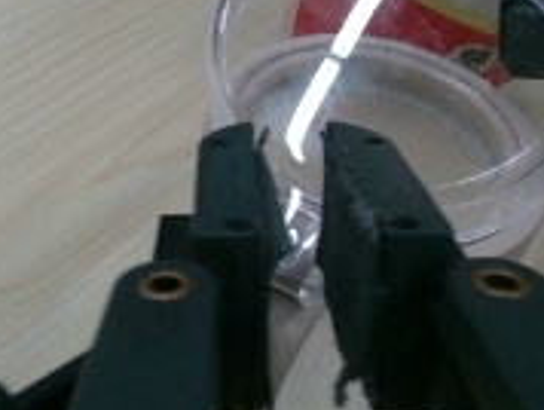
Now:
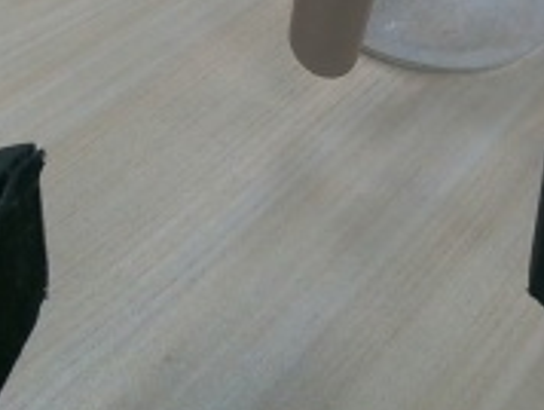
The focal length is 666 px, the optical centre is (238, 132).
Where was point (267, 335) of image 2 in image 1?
out of view
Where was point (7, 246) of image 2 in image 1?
on the gripper
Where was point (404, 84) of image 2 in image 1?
out of view
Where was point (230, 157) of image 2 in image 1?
out of view
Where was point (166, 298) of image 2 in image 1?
out of view
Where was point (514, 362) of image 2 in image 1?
out of view
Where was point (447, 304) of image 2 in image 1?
out of view
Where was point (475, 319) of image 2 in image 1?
out of view
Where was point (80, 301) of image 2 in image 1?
out of view
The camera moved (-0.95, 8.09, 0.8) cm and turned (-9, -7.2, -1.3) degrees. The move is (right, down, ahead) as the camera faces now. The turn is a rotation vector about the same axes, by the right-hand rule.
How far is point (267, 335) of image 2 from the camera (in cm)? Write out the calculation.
Same point in image 1: out of view, so can't triangulate
Depth ~ 13.9 cm
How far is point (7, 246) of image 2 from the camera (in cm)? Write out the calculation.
Same point in image 1: it moves with the camera, so can't triangulate
Depth ~ 8.3 cm
